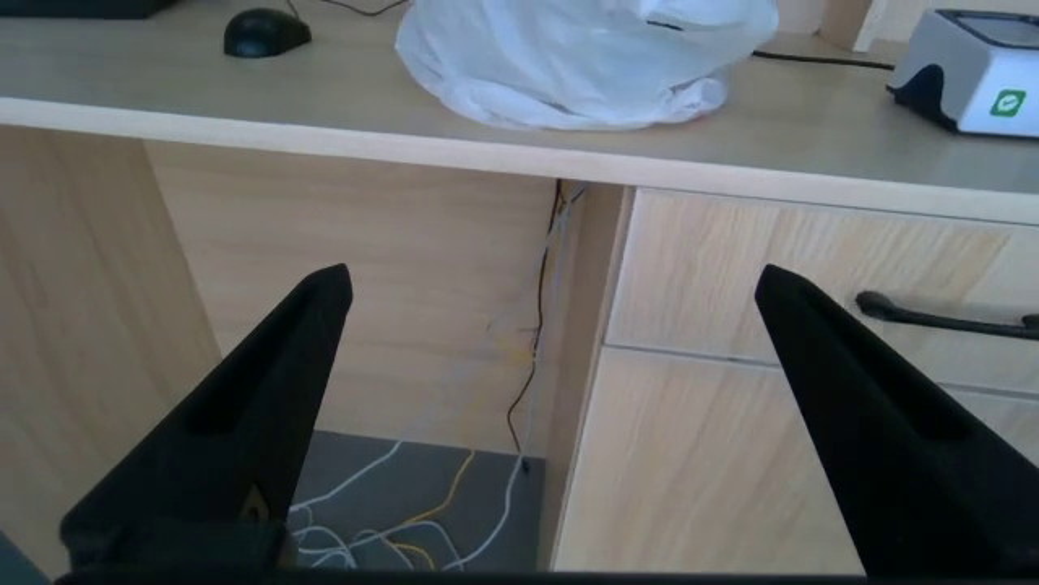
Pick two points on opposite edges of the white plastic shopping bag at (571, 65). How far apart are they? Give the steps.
Physical size ~ 21.5 cm
Edge pixels: (406, 65), (728, 65)
Size in the image = 728 - 406 = 322 px
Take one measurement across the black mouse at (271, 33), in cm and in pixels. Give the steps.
Physical size ~ 6.9 cm
Edge pixels: (226, 33), (310, 33)
Size in the image = 310 - 226 = 84 px
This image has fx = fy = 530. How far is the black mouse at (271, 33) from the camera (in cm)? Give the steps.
Depth = focal length * physical size / size in the image = 530 * 6.9 / 84 = 43.5 cm
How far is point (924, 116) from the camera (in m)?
0.404
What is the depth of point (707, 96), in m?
0.347
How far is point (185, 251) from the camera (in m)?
0.993
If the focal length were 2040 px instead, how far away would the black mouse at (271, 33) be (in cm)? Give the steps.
Depth = focal length * physical size / size in the image = 2040 * 6.9 / 84 = 167.6 cm
